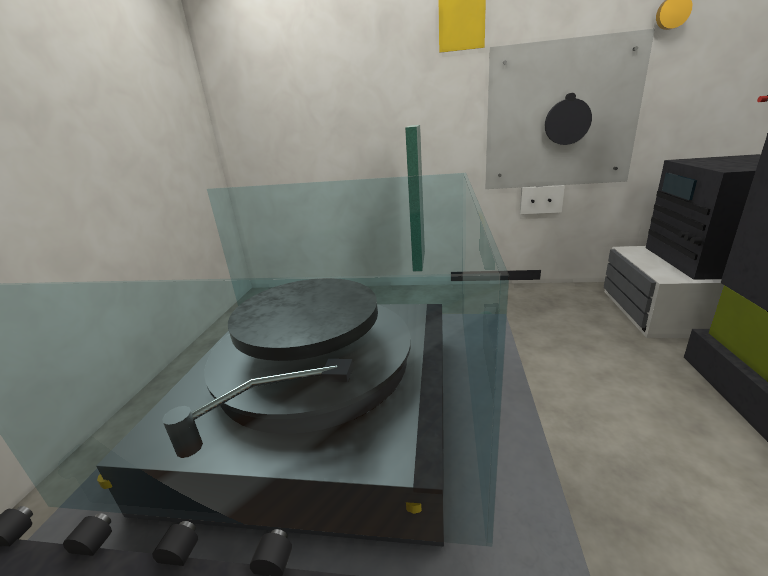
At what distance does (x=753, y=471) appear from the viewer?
218.5cm

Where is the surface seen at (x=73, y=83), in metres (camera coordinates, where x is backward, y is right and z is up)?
(-2.789, -2.304, 1.517)

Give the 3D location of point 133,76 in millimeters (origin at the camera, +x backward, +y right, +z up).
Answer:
(-3334, -2222, 1876)

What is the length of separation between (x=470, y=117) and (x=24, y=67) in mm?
3673

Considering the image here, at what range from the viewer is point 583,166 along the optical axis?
4092mm

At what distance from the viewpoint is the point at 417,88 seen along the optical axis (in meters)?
4.01

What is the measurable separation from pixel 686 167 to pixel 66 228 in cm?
505.7

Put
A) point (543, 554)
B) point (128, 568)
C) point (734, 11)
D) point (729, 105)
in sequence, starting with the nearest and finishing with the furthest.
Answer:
point (128, 568) → point (543, 554) → point (734, 11) → point (729, 105)

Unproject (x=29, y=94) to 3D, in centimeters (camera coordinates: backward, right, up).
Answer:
(-248.9, -234.8, 128.2)

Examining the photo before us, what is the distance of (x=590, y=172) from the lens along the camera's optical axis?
4107mm

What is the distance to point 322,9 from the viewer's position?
3.83 metres

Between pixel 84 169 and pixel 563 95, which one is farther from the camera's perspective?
pixel 563 95

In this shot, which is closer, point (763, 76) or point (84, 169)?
point (84, 169)

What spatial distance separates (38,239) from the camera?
8.304ft

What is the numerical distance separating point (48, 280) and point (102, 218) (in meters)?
0.66

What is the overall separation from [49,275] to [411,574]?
298.8 centimetres

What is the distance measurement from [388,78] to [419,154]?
1087 mm

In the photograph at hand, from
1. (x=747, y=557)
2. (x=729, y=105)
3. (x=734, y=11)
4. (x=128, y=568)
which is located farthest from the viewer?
(x=729, y=105)

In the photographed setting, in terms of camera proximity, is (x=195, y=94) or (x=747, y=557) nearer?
(x=747, y=557)

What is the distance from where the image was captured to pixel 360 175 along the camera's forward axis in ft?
14.66

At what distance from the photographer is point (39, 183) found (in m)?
2.54

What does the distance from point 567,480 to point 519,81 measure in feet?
11.96

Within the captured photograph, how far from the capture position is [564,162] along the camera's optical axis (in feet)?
13.45
